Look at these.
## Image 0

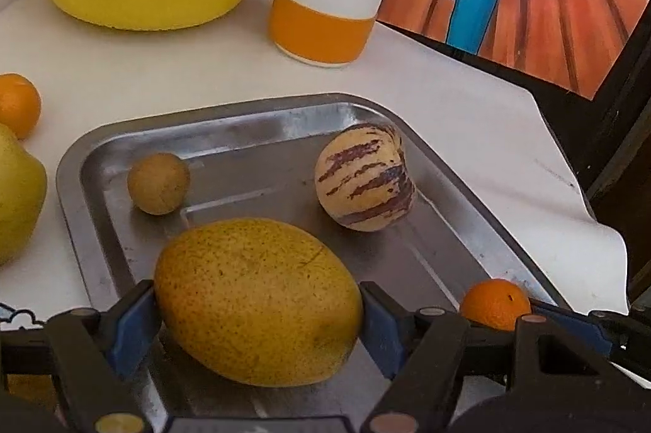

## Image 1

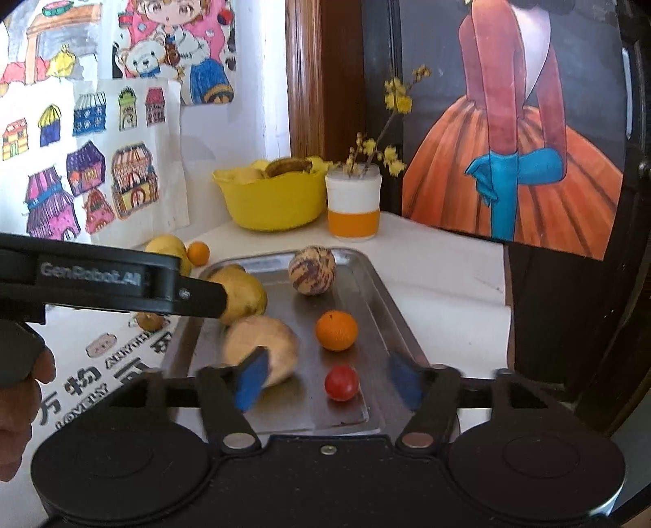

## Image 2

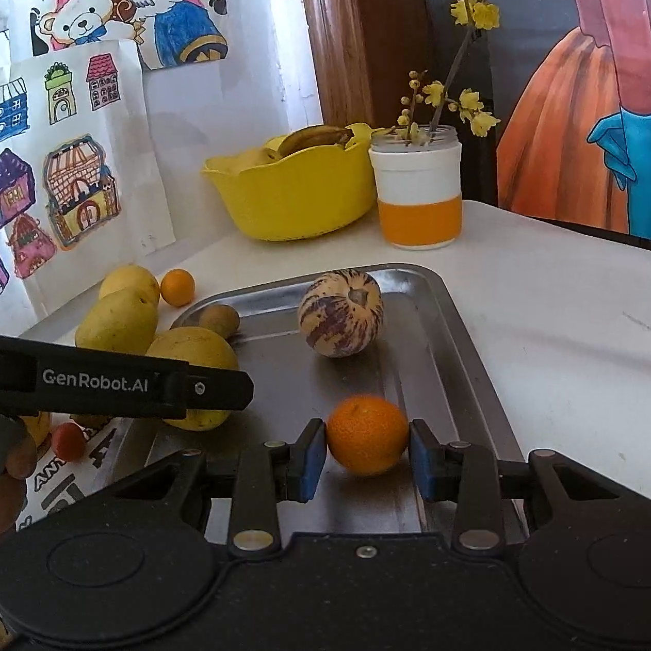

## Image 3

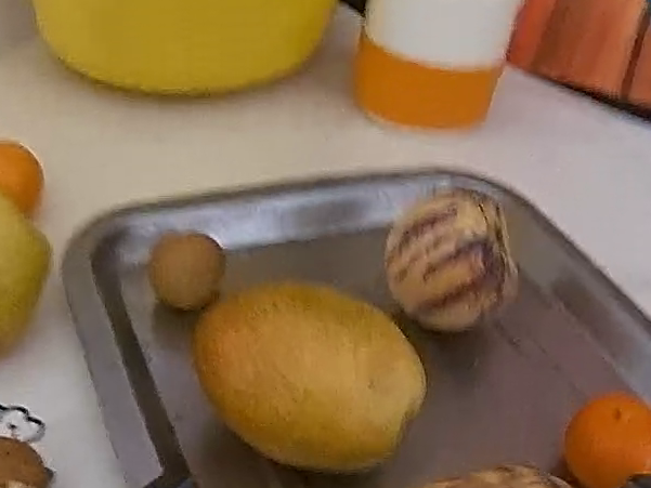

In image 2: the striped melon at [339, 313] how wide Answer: Just about 49 millimeters.
